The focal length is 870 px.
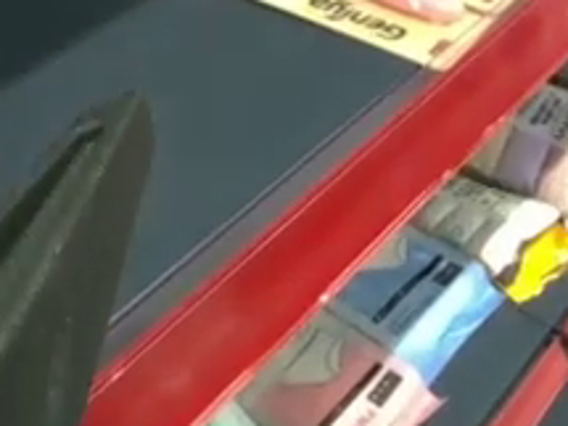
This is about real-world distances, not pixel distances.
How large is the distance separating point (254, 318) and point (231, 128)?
0.258 ft

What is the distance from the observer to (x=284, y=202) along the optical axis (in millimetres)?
310

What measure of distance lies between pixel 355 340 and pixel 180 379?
1.455 feet

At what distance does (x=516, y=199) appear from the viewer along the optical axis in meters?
0.800

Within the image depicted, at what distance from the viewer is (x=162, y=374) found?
286mm

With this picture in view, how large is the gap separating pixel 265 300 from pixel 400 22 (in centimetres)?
14.1

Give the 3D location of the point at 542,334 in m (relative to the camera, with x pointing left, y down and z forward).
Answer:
(-0.230, 0.108, 0.751)

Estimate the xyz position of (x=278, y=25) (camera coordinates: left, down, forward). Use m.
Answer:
(0.002, -0.083, 0.385)

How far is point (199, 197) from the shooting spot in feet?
1.040

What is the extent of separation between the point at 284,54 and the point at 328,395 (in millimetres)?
386

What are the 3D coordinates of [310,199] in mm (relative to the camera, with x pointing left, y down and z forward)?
(-10, -5, 313)

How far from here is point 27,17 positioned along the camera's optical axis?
42.1 cm

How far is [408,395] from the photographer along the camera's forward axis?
27.17 inches

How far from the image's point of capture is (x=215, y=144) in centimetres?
33.7

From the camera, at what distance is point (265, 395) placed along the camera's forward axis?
69.9cm

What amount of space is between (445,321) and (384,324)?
0.174ft

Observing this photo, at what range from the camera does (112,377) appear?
0.275 metres
